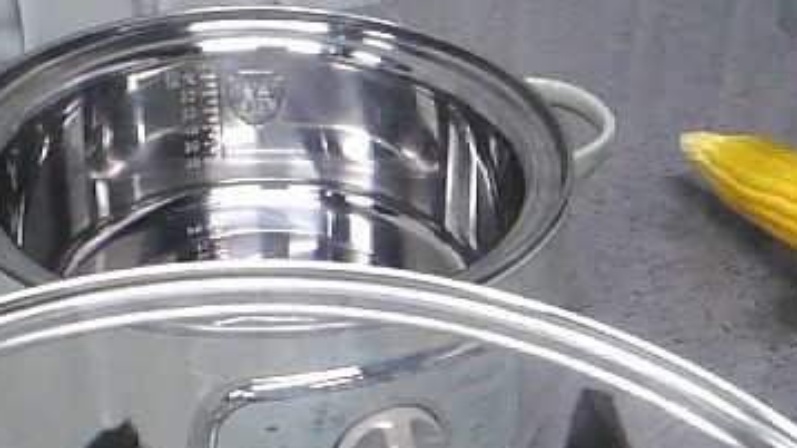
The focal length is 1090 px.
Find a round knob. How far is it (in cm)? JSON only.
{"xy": [392, 444], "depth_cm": 32.6}
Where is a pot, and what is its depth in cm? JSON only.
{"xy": [210, 137], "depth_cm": 51.0}
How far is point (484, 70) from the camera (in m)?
0.472
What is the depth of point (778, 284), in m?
0.582
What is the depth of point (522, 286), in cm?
36.9
